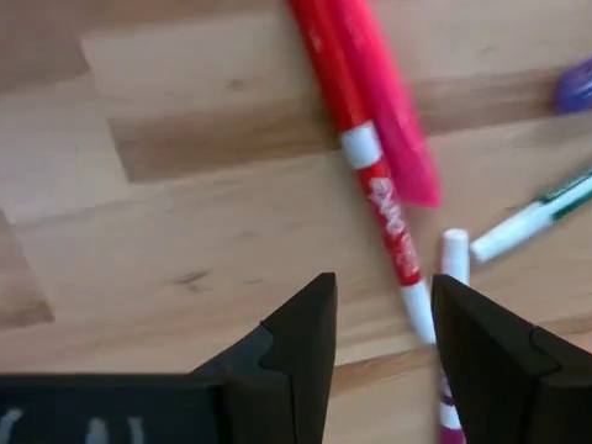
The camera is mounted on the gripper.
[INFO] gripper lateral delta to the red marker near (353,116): left: 11 mm
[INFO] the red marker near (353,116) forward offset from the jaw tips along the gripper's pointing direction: 31 mm
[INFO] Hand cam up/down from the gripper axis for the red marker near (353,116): up
